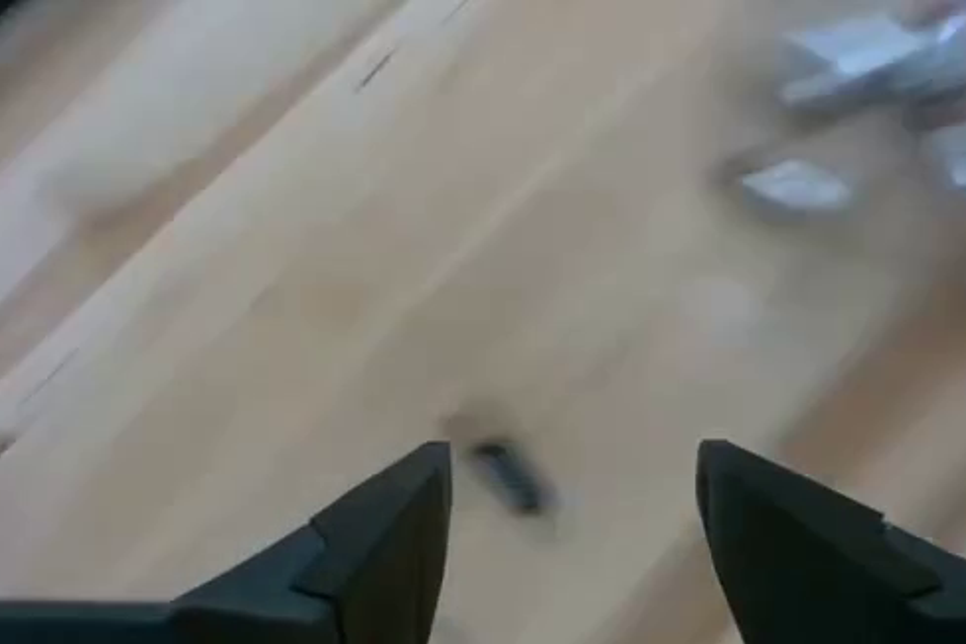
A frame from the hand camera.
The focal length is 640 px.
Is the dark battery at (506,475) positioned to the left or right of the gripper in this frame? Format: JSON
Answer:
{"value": "left"}
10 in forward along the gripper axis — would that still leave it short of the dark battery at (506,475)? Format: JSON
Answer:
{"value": false}
